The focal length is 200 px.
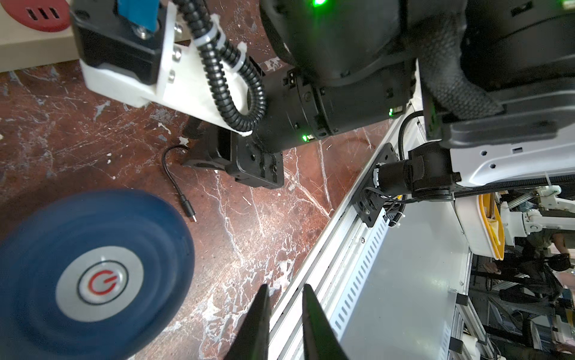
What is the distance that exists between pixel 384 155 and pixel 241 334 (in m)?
0.461

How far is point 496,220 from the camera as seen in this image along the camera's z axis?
728mm

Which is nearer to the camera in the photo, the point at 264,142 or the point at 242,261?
the point at 264,142

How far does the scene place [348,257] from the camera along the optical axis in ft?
1.149

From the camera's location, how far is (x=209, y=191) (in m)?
0.234

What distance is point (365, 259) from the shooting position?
0.376 metres

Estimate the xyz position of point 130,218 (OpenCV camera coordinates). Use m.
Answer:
(-0.079, 0.019, 0.103)

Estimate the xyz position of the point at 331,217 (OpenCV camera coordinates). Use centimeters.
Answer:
(7.7, 6.0, 34.3)

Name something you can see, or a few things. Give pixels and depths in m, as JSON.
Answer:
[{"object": "meat grinder", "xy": [93, 274], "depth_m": 0.090}]

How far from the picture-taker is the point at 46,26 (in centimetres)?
15.3

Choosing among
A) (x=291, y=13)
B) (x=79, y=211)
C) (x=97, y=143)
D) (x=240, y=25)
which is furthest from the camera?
(x=240, y=25)

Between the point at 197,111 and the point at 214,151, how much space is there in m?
0.036

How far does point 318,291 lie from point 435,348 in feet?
1.384

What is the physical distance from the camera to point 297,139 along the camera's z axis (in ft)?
0.487

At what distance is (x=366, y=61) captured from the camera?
0.285 ft

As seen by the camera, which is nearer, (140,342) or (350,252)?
(140,342)

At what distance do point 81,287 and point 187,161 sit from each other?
0.412 feet

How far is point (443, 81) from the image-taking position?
0.307 ft
